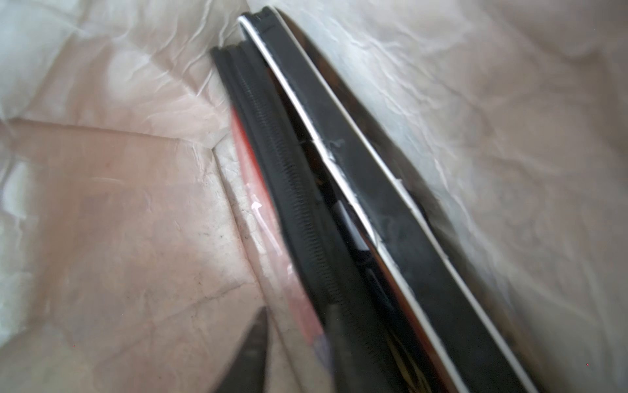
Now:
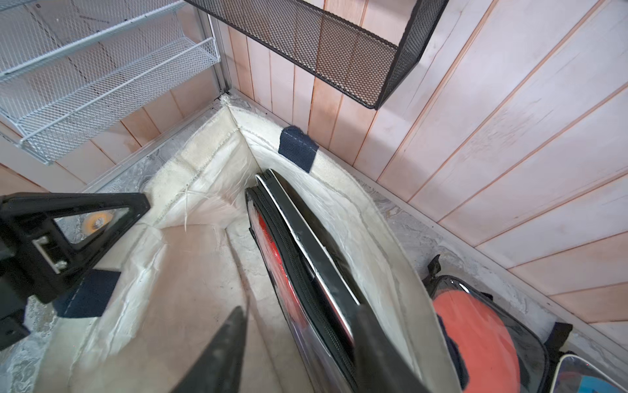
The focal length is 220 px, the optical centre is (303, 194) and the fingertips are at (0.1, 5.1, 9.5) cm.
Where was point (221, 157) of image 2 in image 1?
out of view
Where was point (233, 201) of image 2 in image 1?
[199, 84]
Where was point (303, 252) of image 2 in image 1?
[337, 183]
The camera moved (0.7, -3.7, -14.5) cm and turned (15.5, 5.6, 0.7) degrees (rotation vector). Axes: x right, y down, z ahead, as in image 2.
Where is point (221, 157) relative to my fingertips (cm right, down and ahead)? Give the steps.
In image 1: out of view, so can't triangulate
Estimated depth ~ 22.2 cm
Right of the camera ~ -8.3 cm
Down from the camera ~ -3.5 cm
From the fingertips = (right, down, depth) - fingertips = (-8.3, -3.5, 22.2) - (0.1, 5.1, 9.5) = (-8.4, -8.6, 12.7) cm
Between the fingers? no
